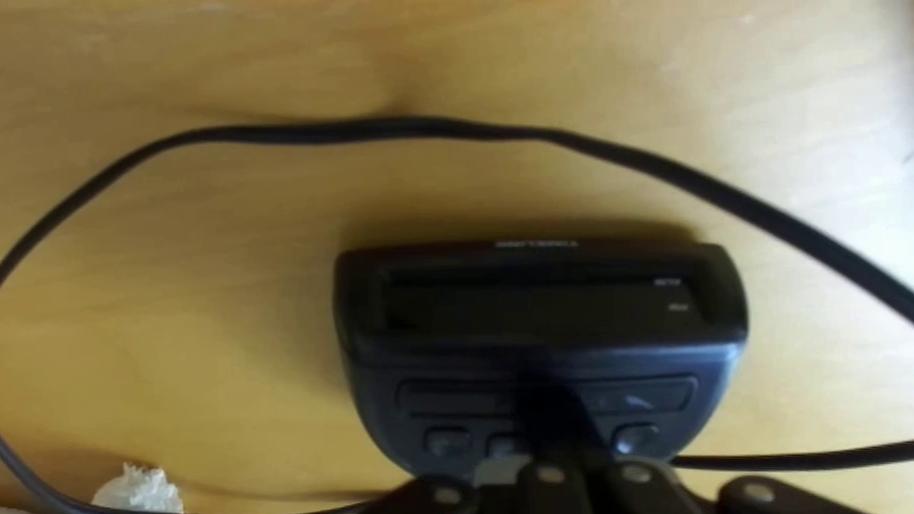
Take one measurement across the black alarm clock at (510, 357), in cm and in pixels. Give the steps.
Actual span ≈ 9.3 cm
Opposite edges: (344, 365), (744, 347)
Span in the image = √((744 − 344)² + (365 − 347)²) = 400 px
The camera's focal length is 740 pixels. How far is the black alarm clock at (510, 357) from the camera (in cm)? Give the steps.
Distance = focal length × actual span / span in the image = 740 × 9.3 / 400 = 17.2 cm
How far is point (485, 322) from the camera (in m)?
0.17
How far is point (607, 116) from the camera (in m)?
0.18
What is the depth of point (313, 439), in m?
0.23
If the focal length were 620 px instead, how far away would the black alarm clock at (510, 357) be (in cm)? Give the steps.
Distance = focal length × actual span / span in the image = 620 × 9.3 / 400 = 14.4 cm
